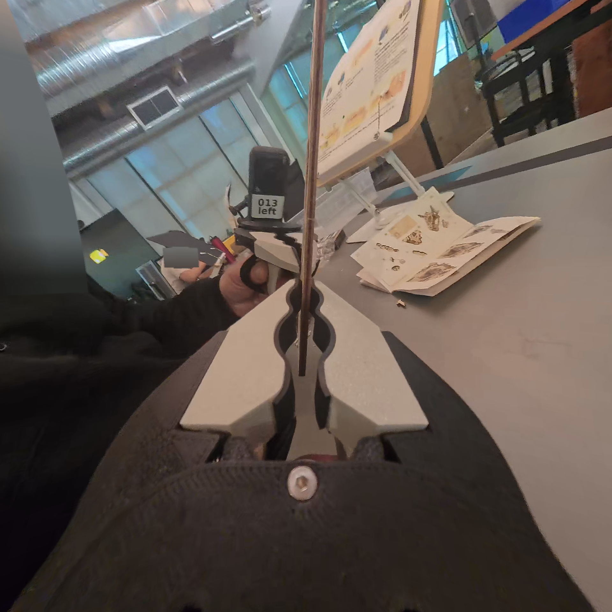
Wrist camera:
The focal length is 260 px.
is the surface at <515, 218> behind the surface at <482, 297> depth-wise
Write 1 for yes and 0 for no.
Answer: 1
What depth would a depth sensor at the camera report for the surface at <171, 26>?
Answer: 271 cm
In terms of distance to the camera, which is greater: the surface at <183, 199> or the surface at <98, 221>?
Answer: The surface at <183, 199>
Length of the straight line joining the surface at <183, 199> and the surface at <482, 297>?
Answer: 570 cm
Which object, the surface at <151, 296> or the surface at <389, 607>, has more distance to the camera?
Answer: The surface at <151, 296>
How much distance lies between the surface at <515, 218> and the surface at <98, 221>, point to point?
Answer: 426 cm
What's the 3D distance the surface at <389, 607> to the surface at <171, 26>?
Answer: 426 cm
